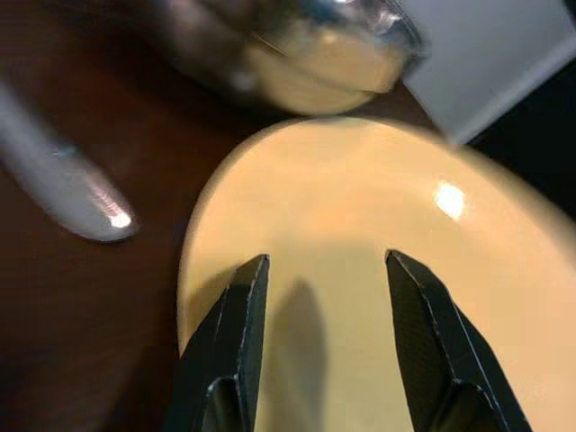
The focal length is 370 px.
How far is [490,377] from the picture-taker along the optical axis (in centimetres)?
6.7

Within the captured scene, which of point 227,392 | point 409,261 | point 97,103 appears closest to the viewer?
point 227,392

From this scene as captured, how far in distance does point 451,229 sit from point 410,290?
0.397 ft

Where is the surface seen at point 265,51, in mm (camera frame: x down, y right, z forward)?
(-69, -10, 155)

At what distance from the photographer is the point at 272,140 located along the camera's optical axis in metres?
0.161

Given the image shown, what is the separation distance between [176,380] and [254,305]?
0.077ft

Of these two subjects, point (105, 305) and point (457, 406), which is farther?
point (105, 305)

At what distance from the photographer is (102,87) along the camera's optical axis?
0.508 ft

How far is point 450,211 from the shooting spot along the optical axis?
0.664 feet

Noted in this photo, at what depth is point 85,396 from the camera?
9.5cm

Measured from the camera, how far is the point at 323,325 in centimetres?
11.9

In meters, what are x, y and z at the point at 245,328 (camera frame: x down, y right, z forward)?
(0.023, -0.009, 0.073)

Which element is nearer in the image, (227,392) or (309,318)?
(227,392)

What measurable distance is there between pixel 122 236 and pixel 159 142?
0.052m

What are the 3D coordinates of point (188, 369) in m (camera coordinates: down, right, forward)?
(0.029, -0.019, 0.068)

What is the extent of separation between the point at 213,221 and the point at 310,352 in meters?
0.051

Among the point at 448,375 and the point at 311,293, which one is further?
the point at 311,293

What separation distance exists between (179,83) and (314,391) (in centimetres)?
14.9

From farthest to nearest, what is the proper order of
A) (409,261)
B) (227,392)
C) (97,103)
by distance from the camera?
1. (97,103)
2. (409,261)
3. (227,392)

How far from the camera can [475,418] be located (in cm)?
6.6

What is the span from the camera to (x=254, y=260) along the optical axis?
0.099 m

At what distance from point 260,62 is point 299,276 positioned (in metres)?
0.095

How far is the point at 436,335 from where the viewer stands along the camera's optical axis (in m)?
0.074
